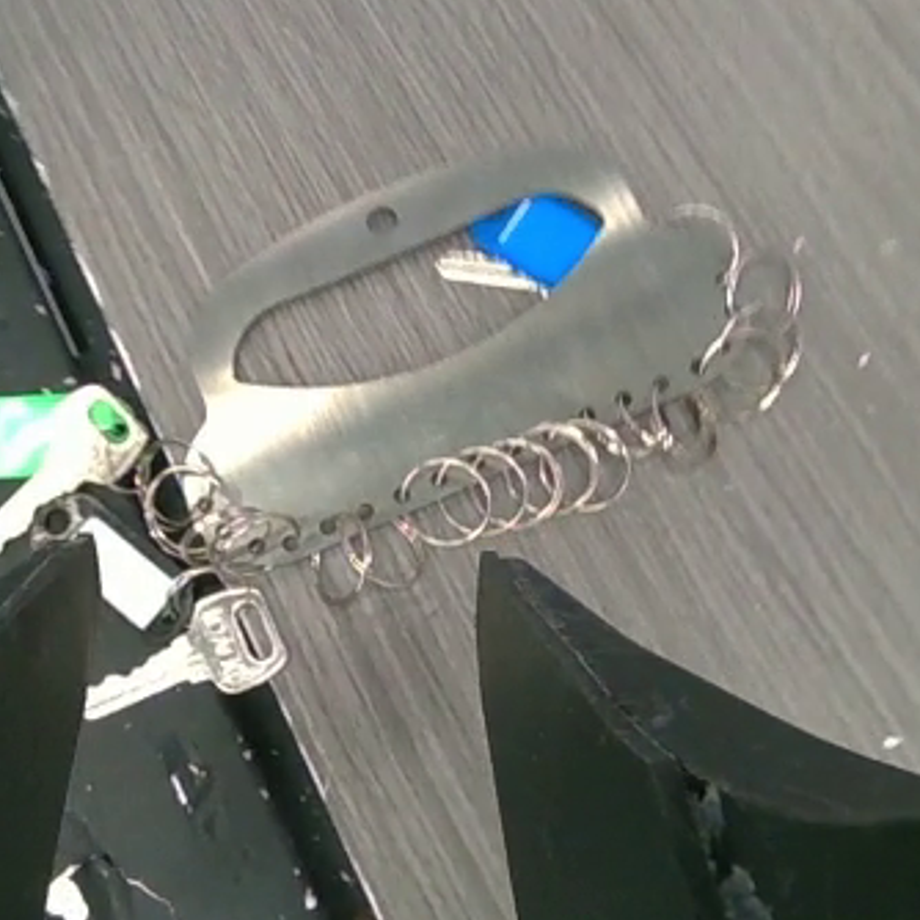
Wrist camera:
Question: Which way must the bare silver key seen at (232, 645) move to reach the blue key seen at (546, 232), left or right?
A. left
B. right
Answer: B

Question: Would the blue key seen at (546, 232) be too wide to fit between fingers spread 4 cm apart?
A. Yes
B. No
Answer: B

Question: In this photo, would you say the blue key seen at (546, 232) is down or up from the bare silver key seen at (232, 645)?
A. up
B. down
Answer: A

